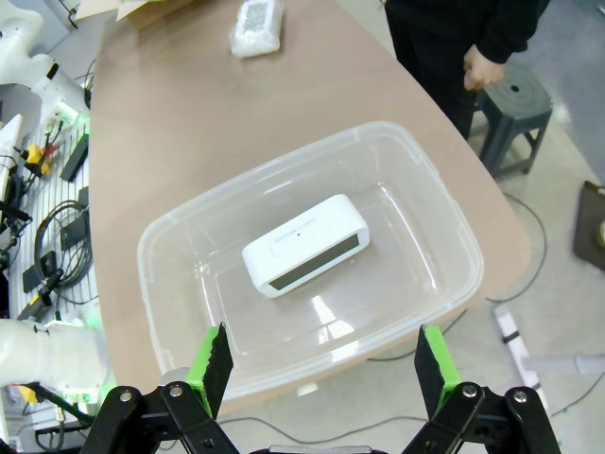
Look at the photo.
distance from the tub near (161, 255) to point (287, 326) in millimeters? Number only.
=> 172
The bare clock near (304, 244) and point (590, 179): distance in millimeters? Number only.
=> 1635
From this vantage point, how far off is the bare clock near (304, 244) in millimeters? Number only.
=> 351
The tub near (161, 255) — depth in millimeters? Number only.
=> 382
Could you tell me how far apart point (335, 304) and point (384, 404) really are in millimeters? Number only.
=> 939
Is it point (287, 326) or point (384, 404) that's closer to the camera?
=> point (287, 326)
please estimate depth for point (162, 171)
Measure in millimeters. Number only.
=> 528
Depth order question: does point (433, 235) come after point (590, 179) going away from the camera? Return a boolean.
=> false
